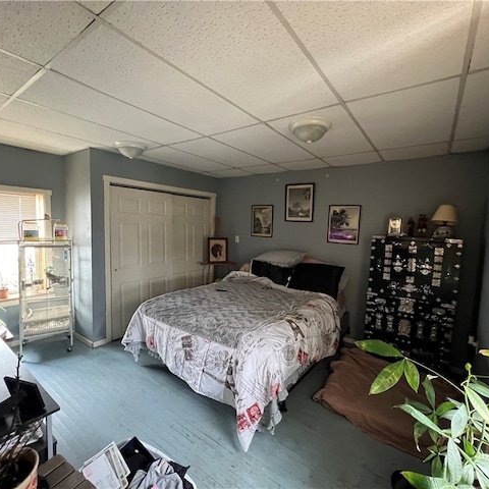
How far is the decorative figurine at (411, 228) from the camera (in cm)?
293.6
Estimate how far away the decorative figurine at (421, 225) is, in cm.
284.2
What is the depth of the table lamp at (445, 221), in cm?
265.8
